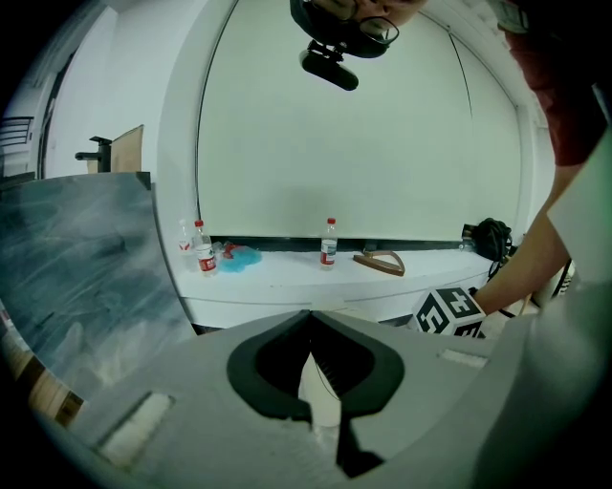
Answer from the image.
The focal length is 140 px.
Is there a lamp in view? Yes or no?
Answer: no
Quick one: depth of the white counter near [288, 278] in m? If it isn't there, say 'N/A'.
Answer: In this image, the depth of the white counter near [288, 278] is roughly 0.561 m.
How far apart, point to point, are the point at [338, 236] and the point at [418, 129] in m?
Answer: As the crow flies, the point at [338, 236] to the point at [418, 129] is 0.722 m.
